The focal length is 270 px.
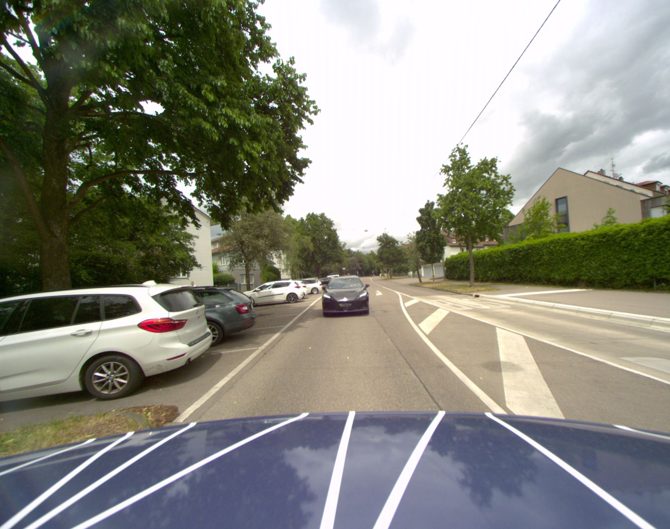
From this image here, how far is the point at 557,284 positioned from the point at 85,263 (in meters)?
25.7

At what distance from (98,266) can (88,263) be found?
40 cm

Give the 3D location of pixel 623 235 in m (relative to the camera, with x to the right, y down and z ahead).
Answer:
(12.43, -1.27, 10.59)

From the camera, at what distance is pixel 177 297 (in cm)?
464

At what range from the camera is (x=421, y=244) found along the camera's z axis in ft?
84.1

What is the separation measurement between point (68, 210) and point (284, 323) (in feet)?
22.7

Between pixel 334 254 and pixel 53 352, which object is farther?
pixel 334 254

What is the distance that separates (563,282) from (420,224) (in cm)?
1358

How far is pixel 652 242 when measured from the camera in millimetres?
9591

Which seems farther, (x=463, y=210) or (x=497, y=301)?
(x=463, y=210)

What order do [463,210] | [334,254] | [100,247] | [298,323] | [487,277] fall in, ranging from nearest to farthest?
[298,323]
[100,247]
[463,210]
[487,277]
[334,254]

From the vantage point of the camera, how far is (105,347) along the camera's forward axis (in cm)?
379

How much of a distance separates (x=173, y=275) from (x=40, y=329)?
17.9m

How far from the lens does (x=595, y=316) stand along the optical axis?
23.4ft

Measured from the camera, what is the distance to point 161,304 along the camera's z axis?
431 centimetres

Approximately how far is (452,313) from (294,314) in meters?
6.78

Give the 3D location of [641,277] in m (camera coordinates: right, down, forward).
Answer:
(12.72, 0.52, 10.07)

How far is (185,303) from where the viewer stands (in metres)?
4.91

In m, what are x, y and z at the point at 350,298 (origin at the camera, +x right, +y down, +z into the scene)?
(0.68, 1.36, 10.39)

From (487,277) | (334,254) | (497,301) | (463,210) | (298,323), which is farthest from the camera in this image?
(334,254)

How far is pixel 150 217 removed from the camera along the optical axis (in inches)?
485

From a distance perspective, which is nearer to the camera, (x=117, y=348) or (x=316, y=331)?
(x=117, y=348)

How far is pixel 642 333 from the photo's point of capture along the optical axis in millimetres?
5711
